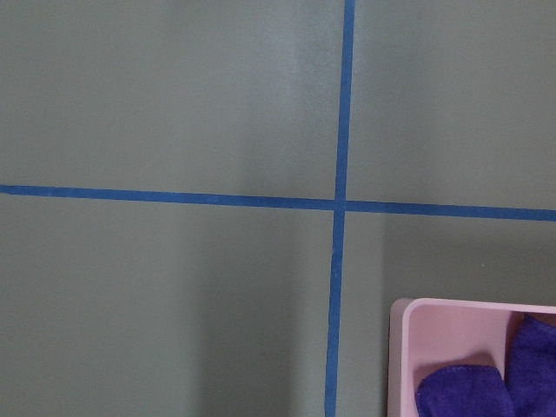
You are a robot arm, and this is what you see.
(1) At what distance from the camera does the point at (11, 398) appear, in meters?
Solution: About 0.382 meters.
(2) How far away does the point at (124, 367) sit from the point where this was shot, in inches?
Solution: About 14.8 inches.
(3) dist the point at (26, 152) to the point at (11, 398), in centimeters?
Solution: About 24.2 centimeters.
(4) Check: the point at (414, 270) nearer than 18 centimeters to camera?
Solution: No.
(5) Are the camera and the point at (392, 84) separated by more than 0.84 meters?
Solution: No.
